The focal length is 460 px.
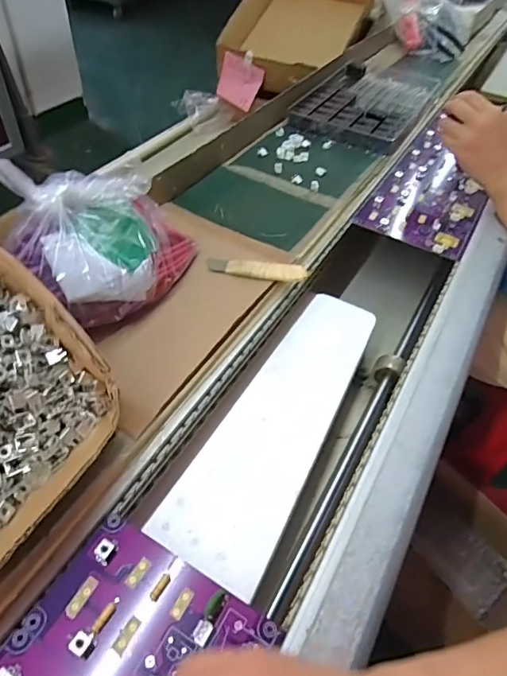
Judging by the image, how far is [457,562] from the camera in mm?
915

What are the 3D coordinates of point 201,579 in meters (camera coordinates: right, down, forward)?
(-0.035, 0.164, 0.314)

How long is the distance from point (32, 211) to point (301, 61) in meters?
0.76

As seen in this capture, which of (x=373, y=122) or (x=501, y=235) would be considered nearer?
(x=501, y=235)

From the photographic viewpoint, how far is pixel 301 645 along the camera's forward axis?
0.930 ft

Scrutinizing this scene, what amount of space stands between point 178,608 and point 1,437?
0.529 feet

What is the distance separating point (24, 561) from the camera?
300mm

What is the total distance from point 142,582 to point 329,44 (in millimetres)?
1017

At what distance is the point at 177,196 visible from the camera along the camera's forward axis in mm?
594

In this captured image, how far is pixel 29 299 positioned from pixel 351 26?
95.6cm

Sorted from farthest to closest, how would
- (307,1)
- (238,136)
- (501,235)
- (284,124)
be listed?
(307,1), (284,124), (238,136), (501,235)

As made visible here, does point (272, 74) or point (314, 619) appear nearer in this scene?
point (314, 619)

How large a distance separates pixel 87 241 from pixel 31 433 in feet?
0.56

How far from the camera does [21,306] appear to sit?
35.3 centimetres

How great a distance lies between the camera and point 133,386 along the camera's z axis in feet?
1.30

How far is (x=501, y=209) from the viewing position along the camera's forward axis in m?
0.61

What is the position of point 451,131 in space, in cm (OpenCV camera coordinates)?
(27.1, -28.2, 63.0)

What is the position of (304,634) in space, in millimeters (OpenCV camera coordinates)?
(32, 185, 288)

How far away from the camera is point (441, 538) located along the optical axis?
925 mm

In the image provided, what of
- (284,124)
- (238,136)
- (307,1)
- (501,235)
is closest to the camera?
(501,235)

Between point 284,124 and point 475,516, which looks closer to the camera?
point 284,124

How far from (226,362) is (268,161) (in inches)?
14.96

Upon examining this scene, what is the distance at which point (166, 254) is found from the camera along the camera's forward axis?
45.8cm
